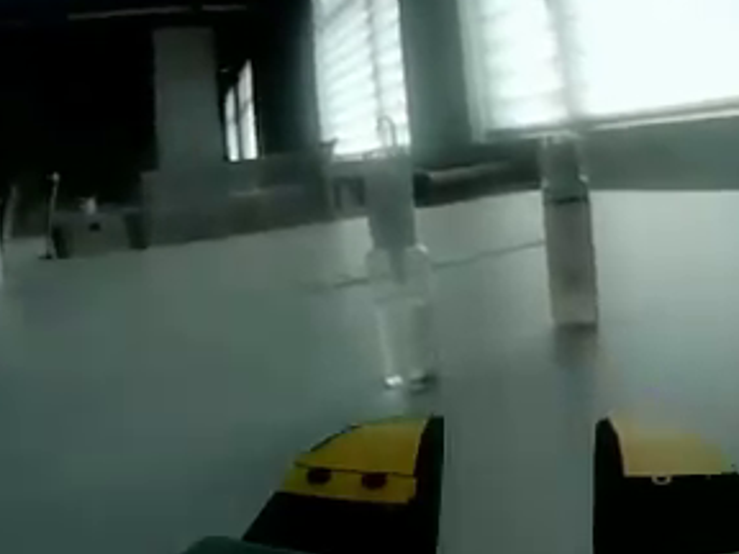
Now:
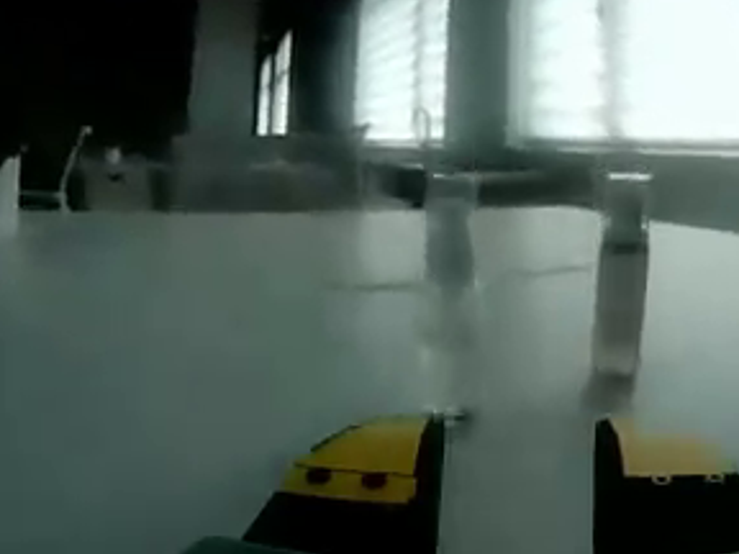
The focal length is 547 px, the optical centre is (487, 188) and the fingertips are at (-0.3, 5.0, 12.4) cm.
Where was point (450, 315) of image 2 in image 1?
[400, 281]
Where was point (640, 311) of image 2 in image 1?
[591, 261]
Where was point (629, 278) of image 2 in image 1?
[574, 227]
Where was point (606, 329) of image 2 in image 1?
[561, 282]
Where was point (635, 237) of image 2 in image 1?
[575, 189]
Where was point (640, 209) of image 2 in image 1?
[576, 160]
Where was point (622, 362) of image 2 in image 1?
[580, 312]
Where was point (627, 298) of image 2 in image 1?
[575, 247]
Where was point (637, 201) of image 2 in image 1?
[572, 152]
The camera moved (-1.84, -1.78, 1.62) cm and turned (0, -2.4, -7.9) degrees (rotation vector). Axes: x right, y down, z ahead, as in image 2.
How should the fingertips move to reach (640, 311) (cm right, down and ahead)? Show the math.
Match in image 1: (591, 261)
Lens distortion: too large to triangulate
Depth by eye ≈ 31.1 cm
Right of the camera ≈ 9.1 cm
Down from the camera ≈ 7.3 cm
Offset = (right, down, depth) − fingertips = (9.1, 7.3, 31.1) − (-0.3, 5.0, 12.4) = (9.4, 2.3, 18.7) cm
Between the fingers? no
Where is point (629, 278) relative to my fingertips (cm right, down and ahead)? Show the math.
Match in image 1: (574, 227)
Lens distortion: too large to triangulate
Depth by eye ≈ 30.4 cm
Right of the camera ≈ 8.2 cm
Down from the camera ≈ 5.1 cm
Offset = (right, down, depth) − fingertips = (8.2, 5.1, 30.4) − (-0.3, 5.0, 12.4) = (8.5, 0.1, 18.0) cm
Between the fingers? no
